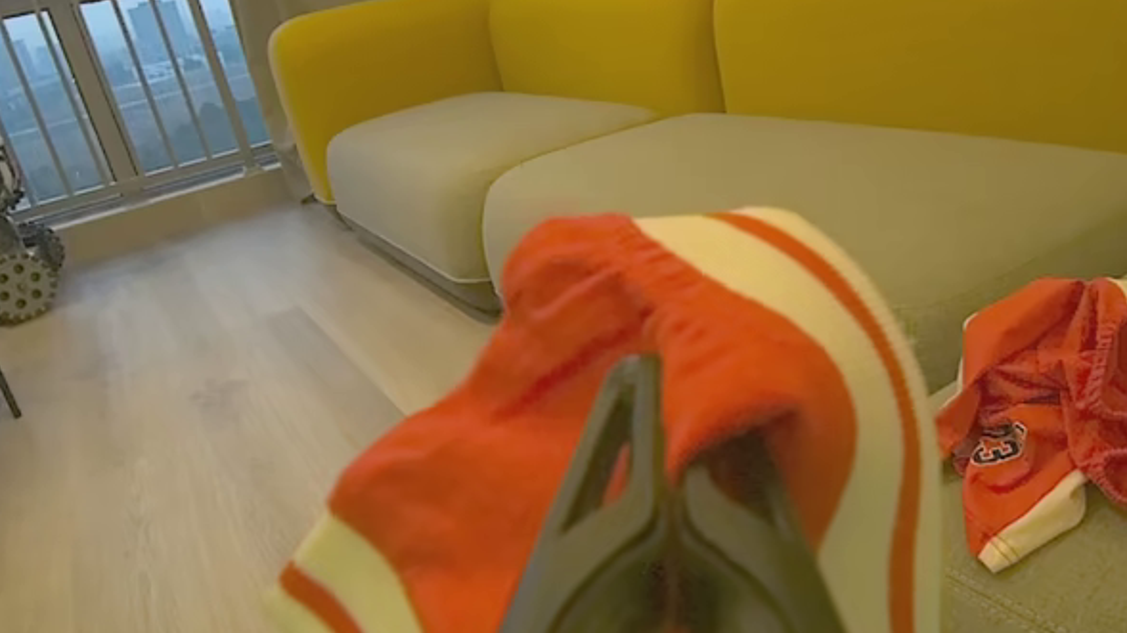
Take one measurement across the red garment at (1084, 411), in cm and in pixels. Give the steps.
Actual span ≈ 13.6 cm
Edge pixels: (1052, 279), (1104, 493)
Span in pixels = sqrt((1104 - 1052)^2 + (493 - 279)^2) = 220 px
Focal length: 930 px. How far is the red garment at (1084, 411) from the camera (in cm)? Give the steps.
Depth = focal length * actual span / span in pixels = 930 * 13.6 / 220 = 57.5 cm
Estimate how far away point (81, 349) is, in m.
2.36
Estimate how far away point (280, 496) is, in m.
1.49
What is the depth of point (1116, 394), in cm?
54.5
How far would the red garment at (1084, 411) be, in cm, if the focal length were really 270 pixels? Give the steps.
Depth = focal length * actual span / span in pixels = 270 * 13.6 / 220 = 16.7 cm
